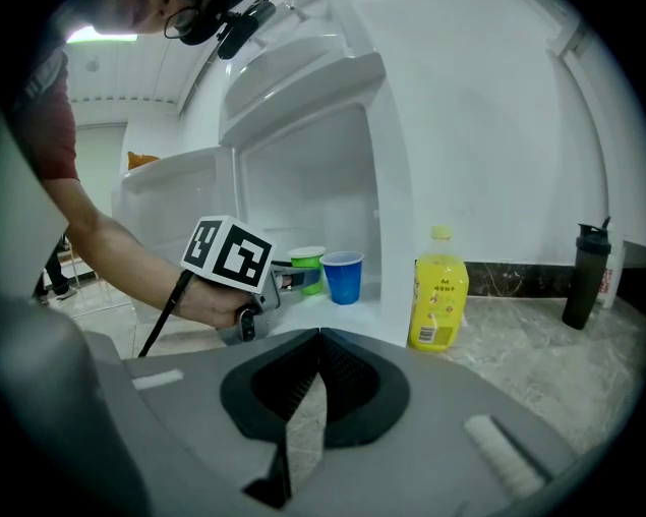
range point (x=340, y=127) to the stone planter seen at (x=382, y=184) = Not in the image
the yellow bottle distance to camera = 19.5 cm
